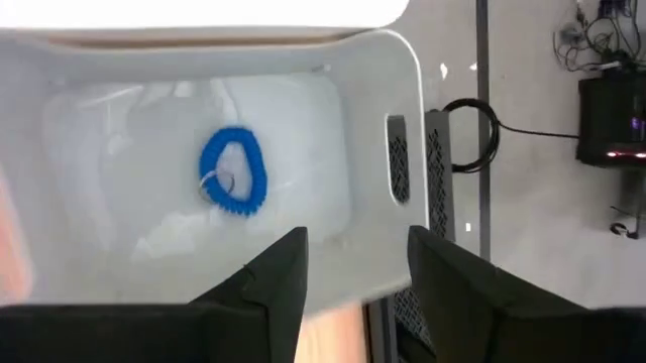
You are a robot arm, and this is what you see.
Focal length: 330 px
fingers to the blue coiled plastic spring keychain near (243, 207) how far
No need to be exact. I estimate 12 centimeters.
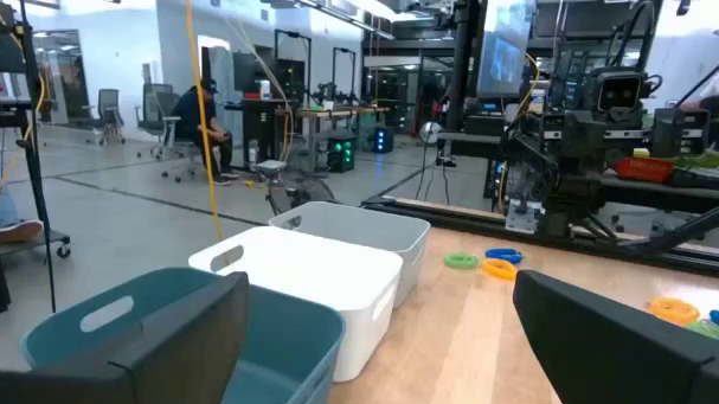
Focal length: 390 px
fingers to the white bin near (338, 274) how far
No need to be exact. I estimate 34 centimeters.
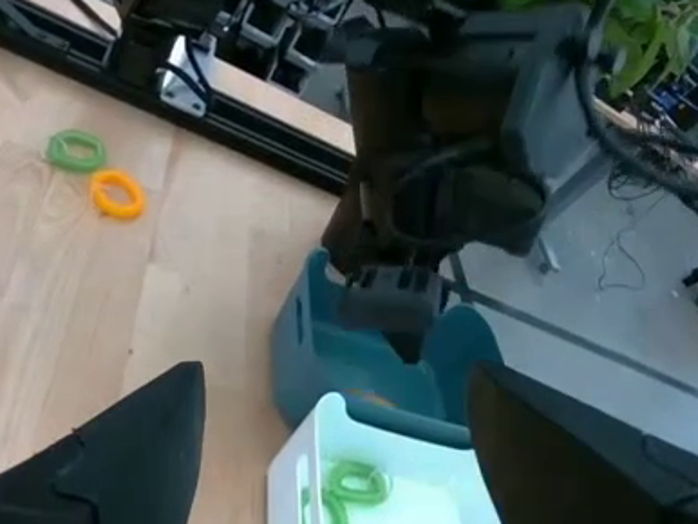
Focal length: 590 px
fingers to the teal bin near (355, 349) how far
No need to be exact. I estimate 44 centimeters.
